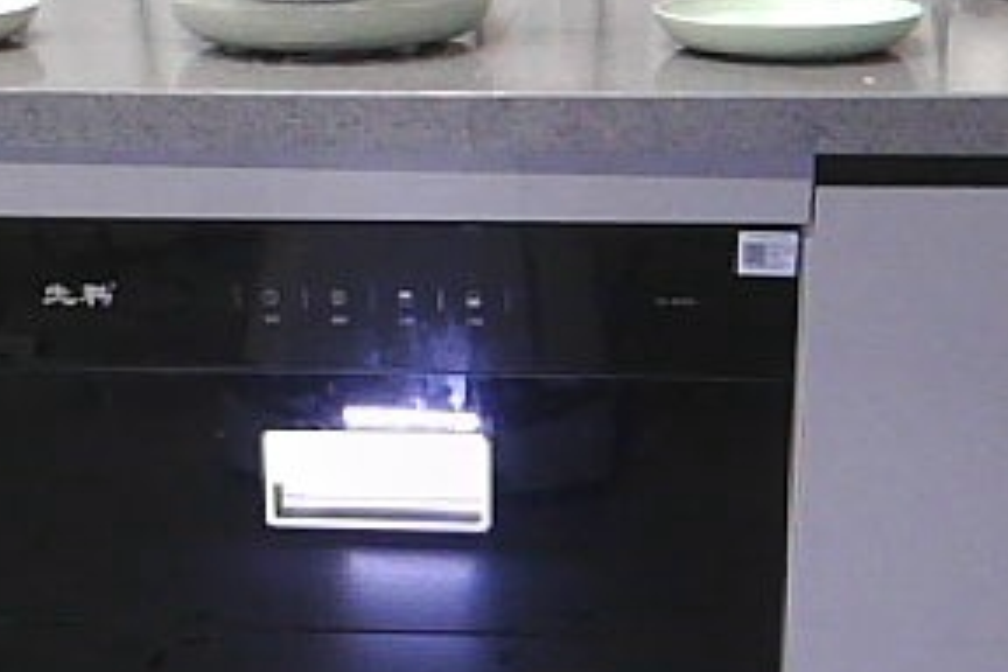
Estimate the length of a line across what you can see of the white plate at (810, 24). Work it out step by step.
True span ≈ 17.6 cm
Opposite edges: (663, 24), (915, 24)
Span in the image = 915 - 663 = 252 px
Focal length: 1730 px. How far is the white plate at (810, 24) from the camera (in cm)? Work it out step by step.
Distance from the camera = focal length * true span / span in the image = 1730 * 17.6 / 252 = 120.8 cm
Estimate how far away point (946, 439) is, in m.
1.188
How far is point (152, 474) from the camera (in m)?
1.243
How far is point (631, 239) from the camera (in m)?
1.160
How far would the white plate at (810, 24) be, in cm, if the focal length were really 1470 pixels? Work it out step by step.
Distance from the camera = focal length * true span / span in the image = 1470 * 17.6 / 252 = 102.7 cm
